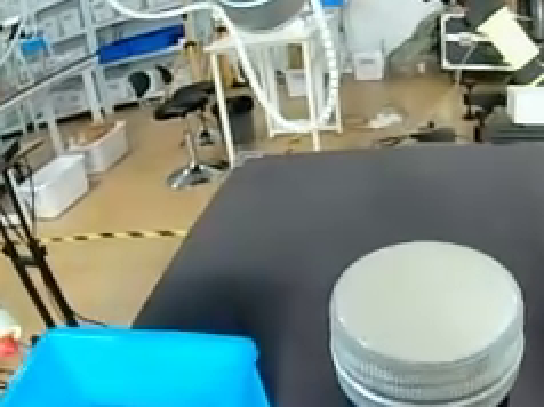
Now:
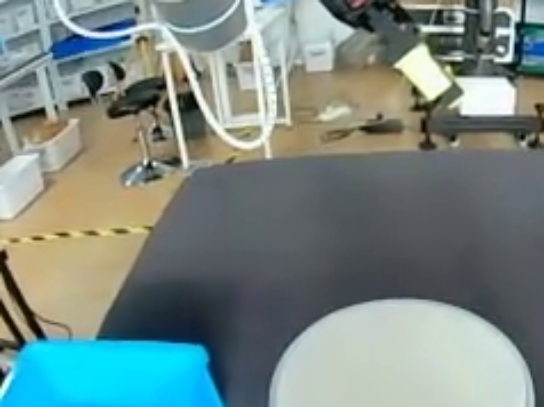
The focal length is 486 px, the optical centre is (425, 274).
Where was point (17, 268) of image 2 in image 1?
[56, 266]
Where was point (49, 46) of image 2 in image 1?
[95, 50]
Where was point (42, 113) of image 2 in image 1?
[88, 116]
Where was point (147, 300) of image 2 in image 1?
[187, 292]
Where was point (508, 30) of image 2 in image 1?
out of view
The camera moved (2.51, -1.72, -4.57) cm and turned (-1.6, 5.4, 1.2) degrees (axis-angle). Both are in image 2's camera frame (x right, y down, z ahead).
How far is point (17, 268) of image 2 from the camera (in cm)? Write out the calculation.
Match in image 1: (56, 266)
Lens distortion: too large to triangulate
Estimated depth ≈ 166.2 cm
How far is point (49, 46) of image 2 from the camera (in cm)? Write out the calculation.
Match in image 1: (95, 50)
Lens distortion: too large to triangulate
Estimated depth ≈ 306.7 cm
